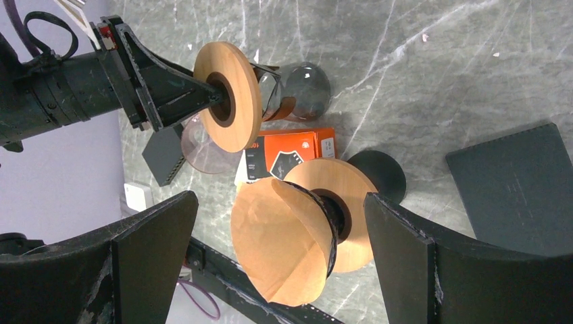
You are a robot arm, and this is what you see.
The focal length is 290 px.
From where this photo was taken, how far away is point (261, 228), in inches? 9.5 inches
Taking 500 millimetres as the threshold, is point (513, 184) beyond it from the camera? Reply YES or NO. NO
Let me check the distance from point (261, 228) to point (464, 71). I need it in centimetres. 28.2 centimetres
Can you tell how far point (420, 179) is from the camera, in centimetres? 37.8 centimetres
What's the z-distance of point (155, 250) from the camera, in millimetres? 105 millimetres
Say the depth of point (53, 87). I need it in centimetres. 25.0 centimetres
